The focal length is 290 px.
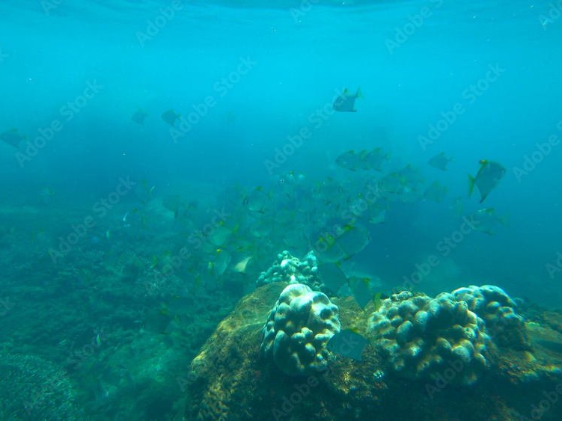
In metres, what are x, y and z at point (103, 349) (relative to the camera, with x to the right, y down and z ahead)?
(-3.97, 3.10, 6.02)

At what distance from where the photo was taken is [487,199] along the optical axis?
32.8 m

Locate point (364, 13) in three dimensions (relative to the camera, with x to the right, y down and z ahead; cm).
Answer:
(614, -1490, 2230)

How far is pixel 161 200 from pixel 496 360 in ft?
60.5

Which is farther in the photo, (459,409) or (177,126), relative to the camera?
(177,126)

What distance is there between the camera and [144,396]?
4.96 metres

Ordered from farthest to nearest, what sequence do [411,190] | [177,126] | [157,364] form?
[177,126]
[411,190]
[157,364]

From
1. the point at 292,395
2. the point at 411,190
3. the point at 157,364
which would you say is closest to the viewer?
the point at 292,395

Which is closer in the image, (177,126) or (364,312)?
(364,312)

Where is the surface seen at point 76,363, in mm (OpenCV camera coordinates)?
(-4336, 3226, 5653)

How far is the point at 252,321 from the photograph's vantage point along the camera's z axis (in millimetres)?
4660

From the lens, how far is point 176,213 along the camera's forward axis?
7.71 m

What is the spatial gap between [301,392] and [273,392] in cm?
35

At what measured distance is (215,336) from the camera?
15.2ft

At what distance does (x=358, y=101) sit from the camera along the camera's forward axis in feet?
106

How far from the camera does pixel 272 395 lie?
3.48 metres

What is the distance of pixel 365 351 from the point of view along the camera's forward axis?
12.6ft

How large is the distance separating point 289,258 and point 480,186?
16.0 ft

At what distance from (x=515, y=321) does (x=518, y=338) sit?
0.22m

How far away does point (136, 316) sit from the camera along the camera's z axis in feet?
22.8

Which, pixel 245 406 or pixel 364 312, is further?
pixel 364 312

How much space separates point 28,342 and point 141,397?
3.34 metres

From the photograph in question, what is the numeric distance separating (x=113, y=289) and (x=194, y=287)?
2.85 m
